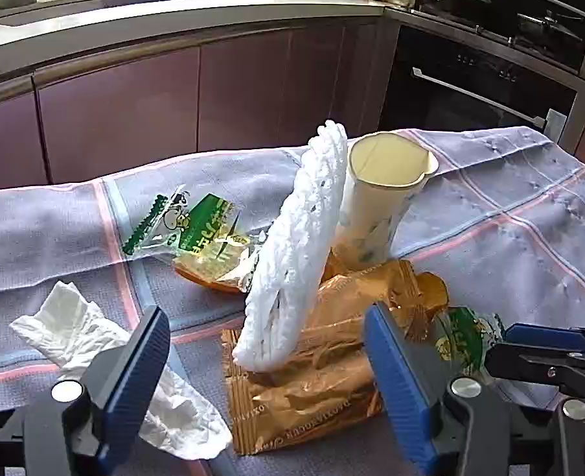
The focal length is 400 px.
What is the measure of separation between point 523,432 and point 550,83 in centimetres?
158.0

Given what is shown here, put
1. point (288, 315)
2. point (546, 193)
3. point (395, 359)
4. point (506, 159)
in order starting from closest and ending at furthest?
1. point (395, 359)
2. point (288, 315)
3. point (546, 193)
4. point (506, 159)

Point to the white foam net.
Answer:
(297, 257)

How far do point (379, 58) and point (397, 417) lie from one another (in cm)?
159.4

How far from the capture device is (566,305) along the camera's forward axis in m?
0.26

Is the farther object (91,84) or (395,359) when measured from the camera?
(91,84)

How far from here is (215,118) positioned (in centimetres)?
81.0

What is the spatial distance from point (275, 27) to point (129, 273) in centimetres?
82.3

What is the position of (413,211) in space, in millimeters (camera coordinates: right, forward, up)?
(103, 328, 21)

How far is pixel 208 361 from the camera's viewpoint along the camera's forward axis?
0.630 ft

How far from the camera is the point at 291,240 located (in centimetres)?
15.3

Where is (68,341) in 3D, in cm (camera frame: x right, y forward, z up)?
(-9.6, 15.0, -4.7)

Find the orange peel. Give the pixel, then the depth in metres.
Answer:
(209, 277), 0.206 metres

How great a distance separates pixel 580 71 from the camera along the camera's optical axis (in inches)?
46.54

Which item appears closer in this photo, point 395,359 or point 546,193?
point 395,359

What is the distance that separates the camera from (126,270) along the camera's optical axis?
0.728ft

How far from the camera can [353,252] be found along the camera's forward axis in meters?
0.24

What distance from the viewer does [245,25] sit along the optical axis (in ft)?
2.49

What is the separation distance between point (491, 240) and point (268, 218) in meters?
0.19
